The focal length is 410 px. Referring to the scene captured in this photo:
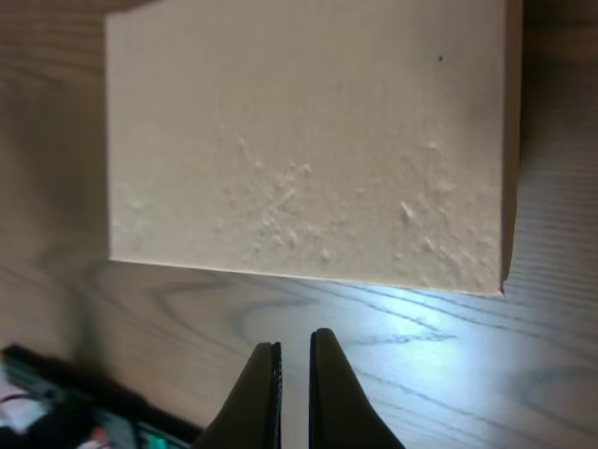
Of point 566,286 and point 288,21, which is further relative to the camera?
point 566,286

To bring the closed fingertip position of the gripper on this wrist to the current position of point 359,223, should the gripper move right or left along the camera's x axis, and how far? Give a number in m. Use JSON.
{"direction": "right", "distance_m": 0.029}

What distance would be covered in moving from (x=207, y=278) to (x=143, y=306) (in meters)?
0.107

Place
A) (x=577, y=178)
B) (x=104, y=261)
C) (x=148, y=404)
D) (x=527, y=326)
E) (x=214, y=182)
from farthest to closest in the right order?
(x=148, y=404) → (x=104, y=261) → (x=527, y=326) → (x=577, y=178) → (x=214, y=182)

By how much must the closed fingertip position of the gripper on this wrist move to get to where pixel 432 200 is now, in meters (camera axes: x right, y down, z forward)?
(0.056, -0.044, 0.064)

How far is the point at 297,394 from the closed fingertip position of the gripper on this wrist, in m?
0.310

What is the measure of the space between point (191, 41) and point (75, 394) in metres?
0.511

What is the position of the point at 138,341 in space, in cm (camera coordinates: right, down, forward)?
(-18.6, 13.5, 46.1)

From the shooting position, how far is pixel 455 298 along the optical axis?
0.285 metres

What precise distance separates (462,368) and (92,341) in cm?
43.8

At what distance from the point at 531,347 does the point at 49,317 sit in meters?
0.561

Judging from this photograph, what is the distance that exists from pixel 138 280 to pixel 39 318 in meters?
0.238

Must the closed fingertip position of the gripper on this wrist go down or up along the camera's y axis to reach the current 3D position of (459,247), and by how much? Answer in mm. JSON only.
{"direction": "up", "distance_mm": 26}

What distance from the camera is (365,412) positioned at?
6.1 centimetres

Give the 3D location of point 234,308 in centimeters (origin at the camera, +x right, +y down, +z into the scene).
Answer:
(-6.1, 7.9, 37.9)

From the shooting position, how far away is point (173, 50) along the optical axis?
0.201 meters

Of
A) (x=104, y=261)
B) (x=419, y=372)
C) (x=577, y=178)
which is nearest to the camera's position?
(x=577, y=178)

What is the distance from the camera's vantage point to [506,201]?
15.7cm

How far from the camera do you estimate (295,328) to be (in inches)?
13.94

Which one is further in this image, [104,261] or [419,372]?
[104,261]

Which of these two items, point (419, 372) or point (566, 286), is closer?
point (566, 286)

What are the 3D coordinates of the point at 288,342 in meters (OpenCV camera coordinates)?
(-0.010, 0.106, 0.363)

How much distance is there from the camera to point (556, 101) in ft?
0.741

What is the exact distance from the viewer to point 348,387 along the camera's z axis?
6.9cm

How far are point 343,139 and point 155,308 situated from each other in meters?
0.336

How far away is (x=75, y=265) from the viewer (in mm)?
471

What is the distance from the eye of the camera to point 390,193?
0.542 ft
